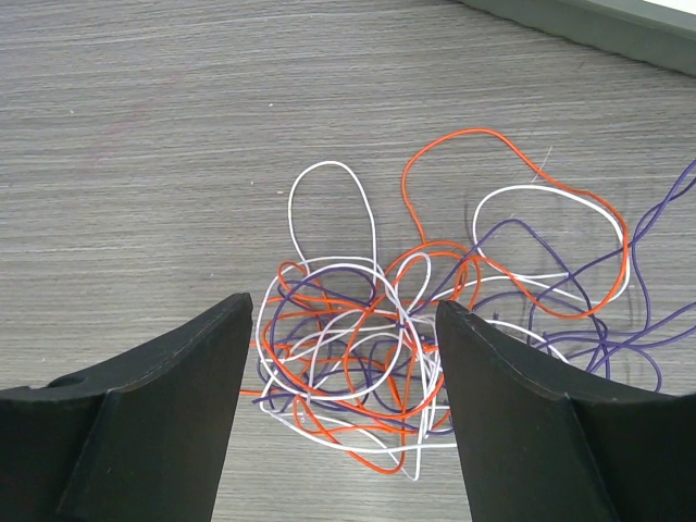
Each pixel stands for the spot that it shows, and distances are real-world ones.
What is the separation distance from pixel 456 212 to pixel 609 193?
0.100 meters

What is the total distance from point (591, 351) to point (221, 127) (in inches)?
11.52

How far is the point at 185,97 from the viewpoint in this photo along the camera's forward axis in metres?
0.309

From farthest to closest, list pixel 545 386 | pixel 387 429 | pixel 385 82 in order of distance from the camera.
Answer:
pixel 385 82
pixel 387 429
pixel 545 386

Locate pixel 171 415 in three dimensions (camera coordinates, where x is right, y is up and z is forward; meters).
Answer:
(-0.036, -0.031, 0.085)

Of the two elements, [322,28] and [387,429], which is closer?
[387,429]

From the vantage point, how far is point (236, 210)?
0.299 meters

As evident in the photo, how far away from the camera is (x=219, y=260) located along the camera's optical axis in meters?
0.298

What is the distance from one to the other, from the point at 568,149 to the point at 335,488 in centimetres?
27.2

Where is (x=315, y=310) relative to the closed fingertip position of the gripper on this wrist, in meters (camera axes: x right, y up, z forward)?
(-0.020, -0.016, 0.138)

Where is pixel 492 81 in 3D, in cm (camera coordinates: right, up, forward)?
(9.7, 12.2, 28.8)

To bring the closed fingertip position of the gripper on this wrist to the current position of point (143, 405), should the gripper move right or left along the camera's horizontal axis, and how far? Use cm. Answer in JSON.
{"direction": "left", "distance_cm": 3.3}

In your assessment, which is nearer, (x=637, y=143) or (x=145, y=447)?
(x=145, y=447)

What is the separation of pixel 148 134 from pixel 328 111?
134 millimetres

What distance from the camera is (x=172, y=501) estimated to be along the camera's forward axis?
8.7cm

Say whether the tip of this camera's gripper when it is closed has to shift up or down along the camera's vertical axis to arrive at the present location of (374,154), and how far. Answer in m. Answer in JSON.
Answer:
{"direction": "up", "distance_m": 0.090}

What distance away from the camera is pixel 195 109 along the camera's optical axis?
308 mm

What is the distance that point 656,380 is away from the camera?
0.868ft

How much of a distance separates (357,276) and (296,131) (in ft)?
0.365

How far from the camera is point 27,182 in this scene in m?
0.317

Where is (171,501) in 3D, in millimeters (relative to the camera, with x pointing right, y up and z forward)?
(-37, -50, 87)

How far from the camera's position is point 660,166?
0.274 m

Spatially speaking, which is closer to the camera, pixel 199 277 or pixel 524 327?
pixel 524 327

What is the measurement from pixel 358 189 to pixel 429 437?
17.0 cm

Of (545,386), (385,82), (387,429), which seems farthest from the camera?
(385,82)

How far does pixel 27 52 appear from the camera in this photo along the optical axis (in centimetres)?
32.4

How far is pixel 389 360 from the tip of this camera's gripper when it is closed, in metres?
0.143
